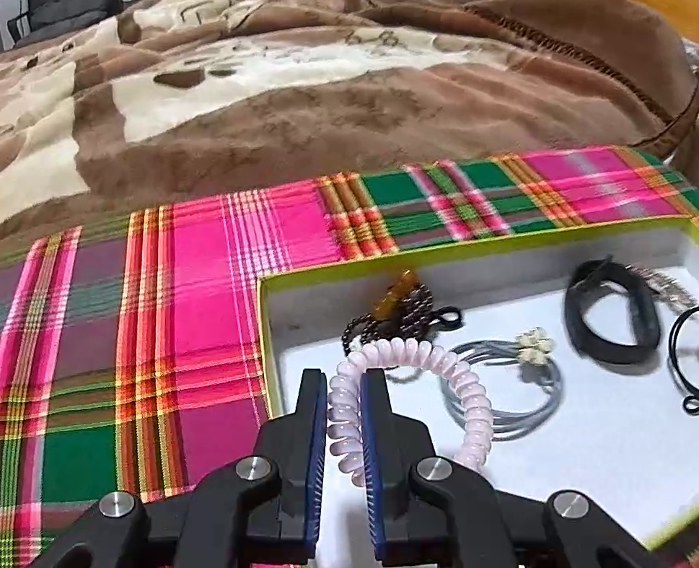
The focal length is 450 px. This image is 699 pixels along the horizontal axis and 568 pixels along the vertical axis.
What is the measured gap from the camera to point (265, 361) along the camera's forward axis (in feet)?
0.52

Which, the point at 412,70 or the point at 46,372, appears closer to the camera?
the point at 46,372

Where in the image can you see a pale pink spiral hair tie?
[453, 374]

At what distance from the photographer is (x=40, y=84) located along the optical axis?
0.61 meters

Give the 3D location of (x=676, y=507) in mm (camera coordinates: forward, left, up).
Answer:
(135, -142, -99)

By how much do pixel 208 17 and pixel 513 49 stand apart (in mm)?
700

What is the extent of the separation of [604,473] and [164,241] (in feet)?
0.86

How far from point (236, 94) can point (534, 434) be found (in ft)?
1.76

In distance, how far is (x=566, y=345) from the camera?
199 millimetres

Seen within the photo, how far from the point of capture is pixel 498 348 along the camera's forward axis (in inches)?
7.62

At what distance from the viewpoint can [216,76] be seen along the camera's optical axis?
1.904 ft

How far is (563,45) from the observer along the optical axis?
70.0 centimetres

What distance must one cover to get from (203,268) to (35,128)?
1.548 feet

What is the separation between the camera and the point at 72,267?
234mm

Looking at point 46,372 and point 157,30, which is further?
point 157,30

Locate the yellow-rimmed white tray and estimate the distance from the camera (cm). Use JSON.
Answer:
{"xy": [658, 454], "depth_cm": 15.4}

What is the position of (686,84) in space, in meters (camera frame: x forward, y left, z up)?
(0.579, -0.625, 0.359)

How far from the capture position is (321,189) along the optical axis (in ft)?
0.95

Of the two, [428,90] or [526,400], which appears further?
[428,90]
